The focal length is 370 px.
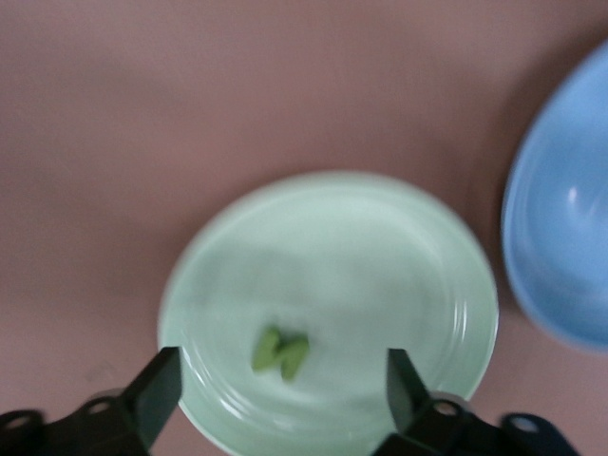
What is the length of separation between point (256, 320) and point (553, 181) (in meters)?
0.199

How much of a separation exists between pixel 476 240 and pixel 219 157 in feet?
0.543

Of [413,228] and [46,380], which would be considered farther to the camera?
[46,380]

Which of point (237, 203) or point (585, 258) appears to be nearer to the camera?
point (237, 203)

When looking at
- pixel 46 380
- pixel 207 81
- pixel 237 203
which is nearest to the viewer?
pixel 207 81

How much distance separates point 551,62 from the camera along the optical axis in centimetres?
20.5

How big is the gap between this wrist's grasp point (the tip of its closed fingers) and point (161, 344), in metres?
0.078

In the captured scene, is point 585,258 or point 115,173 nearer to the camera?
point 115,173

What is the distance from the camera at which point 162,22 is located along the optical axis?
18.2 centimetres

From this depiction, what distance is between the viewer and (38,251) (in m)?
0.210

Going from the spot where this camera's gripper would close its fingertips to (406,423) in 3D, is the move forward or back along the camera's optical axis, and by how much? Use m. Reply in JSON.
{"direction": "back", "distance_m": 0.045}

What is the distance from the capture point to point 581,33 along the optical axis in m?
0.202

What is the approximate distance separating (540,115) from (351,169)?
11.5 centimetres

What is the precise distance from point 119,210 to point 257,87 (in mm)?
104

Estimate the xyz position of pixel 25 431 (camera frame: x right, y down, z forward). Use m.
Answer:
(-0.073, 0.052, 0.095)

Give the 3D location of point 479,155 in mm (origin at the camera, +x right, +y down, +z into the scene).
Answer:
(102, -46, 217)

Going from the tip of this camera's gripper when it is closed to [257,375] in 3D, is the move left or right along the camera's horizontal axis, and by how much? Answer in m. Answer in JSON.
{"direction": "left", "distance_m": 0.022}

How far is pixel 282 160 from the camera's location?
8.17 inches

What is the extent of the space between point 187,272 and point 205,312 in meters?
0.038

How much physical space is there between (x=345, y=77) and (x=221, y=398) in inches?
8.20

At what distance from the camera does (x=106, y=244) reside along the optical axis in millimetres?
213

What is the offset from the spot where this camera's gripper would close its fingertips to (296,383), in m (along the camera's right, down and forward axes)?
(0.004, 0.039, 0.083)

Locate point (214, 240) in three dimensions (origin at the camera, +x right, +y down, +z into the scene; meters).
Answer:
(-0.048, 0.004, 0.189)

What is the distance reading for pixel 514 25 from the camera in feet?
0.649

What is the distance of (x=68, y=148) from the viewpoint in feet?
0.641

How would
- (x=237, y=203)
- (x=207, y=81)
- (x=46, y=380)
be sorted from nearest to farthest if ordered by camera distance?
(x=207, y=81) → (x=237, y=203) → (x=46, y=380)

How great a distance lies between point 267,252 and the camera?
8.50 inches
